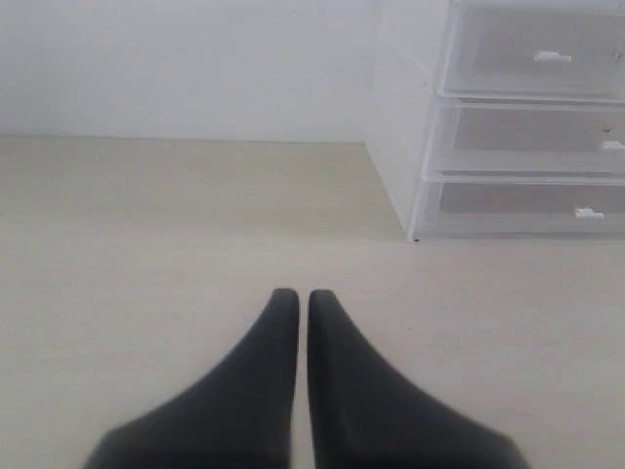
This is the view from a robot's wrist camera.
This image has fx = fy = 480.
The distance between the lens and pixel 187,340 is 14 inches.
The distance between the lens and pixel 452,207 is 19 inches.
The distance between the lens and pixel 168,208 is 21 inches.
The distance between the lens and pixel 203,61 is 25 inches.
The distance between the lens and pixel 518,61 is 16 inches.
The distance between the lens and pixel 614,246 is 19 inches.
